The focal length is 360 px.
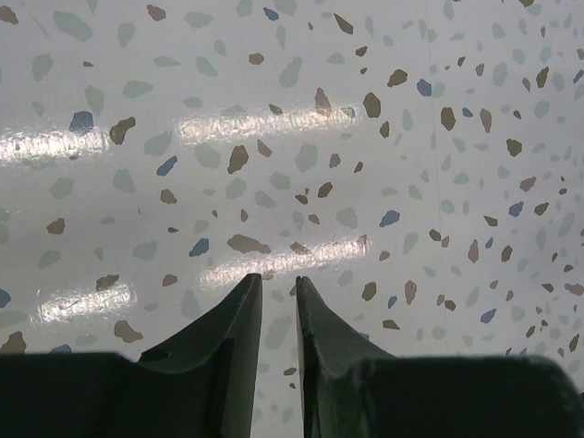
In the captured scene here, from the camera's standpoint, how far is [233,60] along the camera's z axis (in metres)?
0.24

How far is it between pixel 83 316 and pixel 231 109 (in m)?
0.16

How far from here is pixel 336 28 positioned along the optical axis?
0.26 meters

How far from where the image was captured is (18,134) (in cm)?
20.8

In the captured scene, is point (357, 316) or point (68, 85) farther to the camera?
point (357, 316)

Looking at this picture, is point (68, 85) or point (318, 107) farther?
point (318, 107)

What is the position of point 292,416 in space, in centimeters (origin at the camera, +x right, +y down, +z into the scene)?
(0.0, 15.6, 28.1)

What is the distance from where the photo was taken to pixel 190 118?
0.23 m

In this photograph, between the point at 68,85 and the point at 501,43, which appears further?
the point at 501,43

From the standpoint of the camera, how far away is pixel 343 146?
0.27 metres

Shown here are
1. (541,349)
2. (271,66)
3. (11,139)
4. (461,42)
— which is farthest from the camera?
(541,349)

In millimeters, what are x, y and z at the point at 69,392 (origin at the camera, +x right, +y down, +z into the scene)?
(-20, 15, 32)

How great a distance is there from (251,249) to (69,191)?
11.9cm

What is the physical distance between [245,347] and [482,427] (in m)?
0.07

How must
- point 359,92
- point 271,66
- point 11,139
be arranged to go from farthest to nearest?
point 359,92 > point 271,66 > point 11,139

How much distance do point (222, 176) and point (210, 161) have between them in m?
0.01

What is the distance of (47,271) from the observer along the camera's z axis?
0.720 ft

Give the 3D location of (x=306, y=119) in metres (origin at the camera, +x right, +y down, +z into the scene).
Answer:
(0.010, -0.071, 0.258)

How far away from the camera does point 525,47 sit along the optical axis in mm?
311

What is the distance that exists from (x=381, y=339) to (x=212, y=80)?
0.779 ft

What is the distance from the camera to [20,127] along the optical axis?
0.21 meters

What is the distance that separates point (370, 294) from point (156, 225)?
0.17 metres

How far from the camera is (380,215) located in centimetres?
28.5
